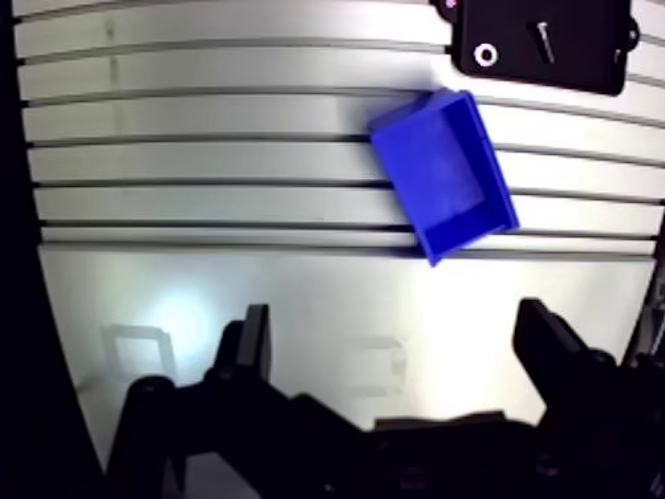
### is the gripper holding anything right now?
no, the jaws are open and there's nothing between them.

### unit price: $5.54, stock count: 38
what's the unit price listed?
the unit price is $5.54.

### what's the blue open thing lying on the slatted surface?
a blue plastic bin

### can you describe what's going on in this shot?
a blue plastic bin sits at an angle on a pale slatted surface, with part of a black tray holding a few small metal bits at the top right. the dark gripper fingers reach in from the bottom, and there's a bright glare on the smooth panel near them.

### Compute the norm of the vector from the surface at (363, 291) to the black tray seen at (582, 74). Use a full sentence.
The distance from the surface at (363, 291) to the black tray seen at (582, 74) is 35.5cm.

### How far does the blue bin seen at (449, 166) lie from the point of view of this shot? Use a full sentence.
Looking through the camera, the blue bin seen at (449, 166) is about 53.8cm away.

